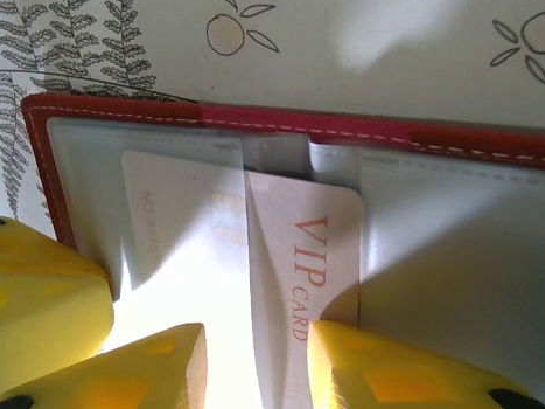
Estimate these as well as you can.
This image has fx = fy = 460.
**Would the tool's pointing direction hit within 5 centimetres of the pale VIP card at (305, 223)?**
yes

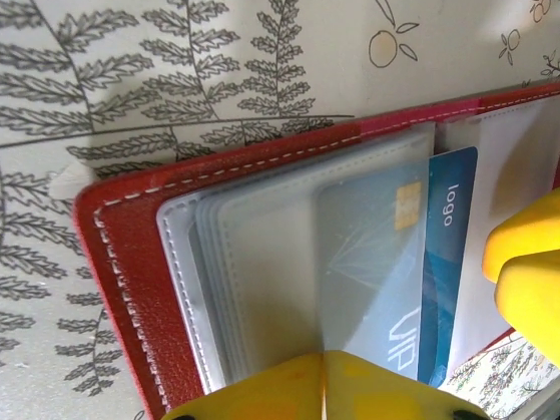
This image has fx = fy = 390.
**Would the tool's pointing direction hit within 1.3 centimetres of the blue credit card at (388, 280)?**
no

